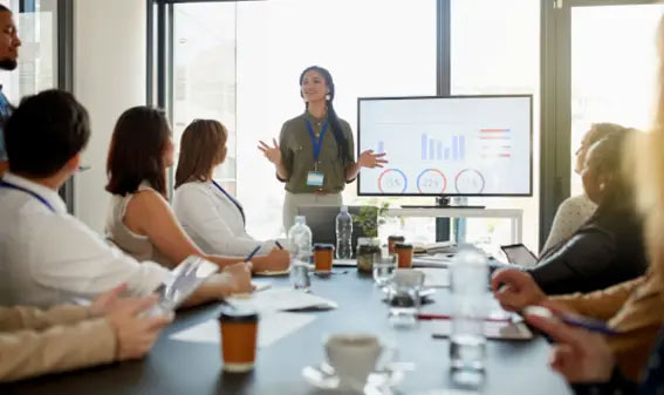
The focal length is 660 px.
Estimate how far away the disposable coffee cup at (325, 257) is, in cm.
256.2
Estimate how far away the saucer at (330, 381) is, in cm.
113.4
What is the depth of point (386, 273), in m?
2.299
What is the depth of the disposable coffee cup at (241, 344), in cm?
120.7
